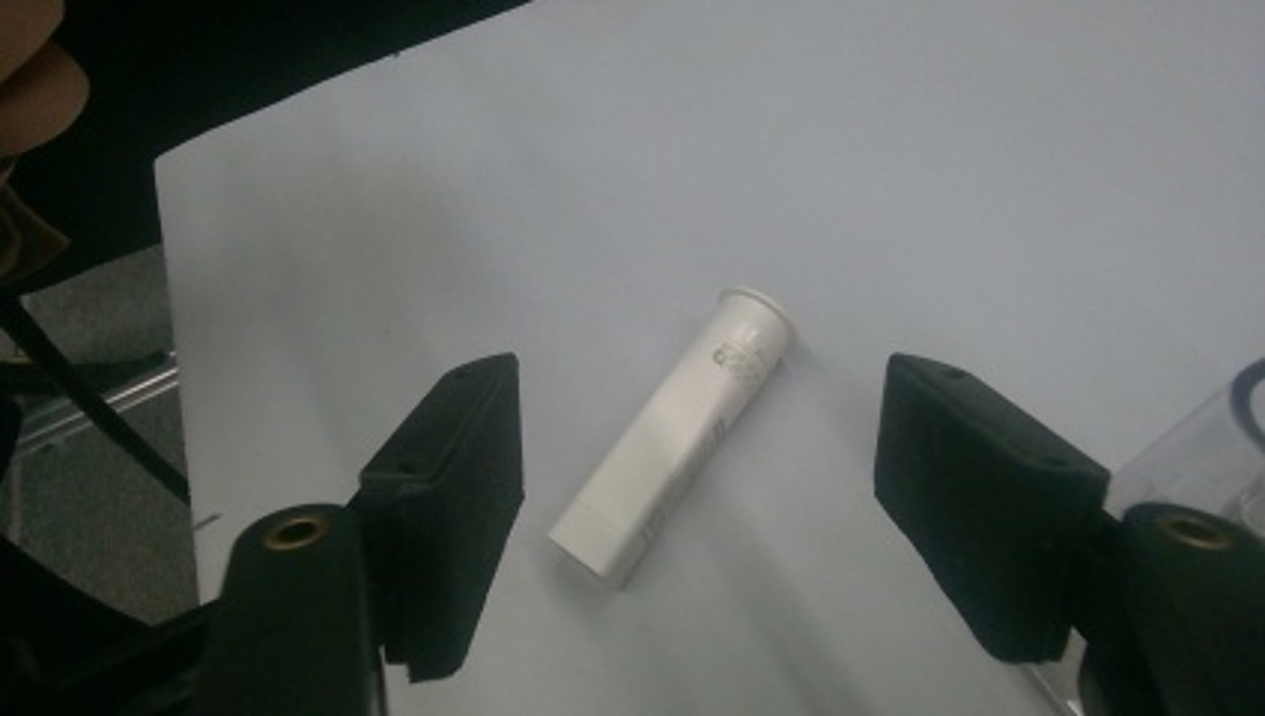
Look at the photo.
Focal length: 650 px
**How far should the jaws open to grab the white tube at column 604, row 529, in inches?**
approx. 0.9 inches

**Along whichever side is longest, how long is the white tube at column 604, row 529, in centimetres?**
approx. 8.8 centimetres

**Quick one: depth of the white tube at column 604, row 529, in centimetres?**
approx. 16.2 centimetres

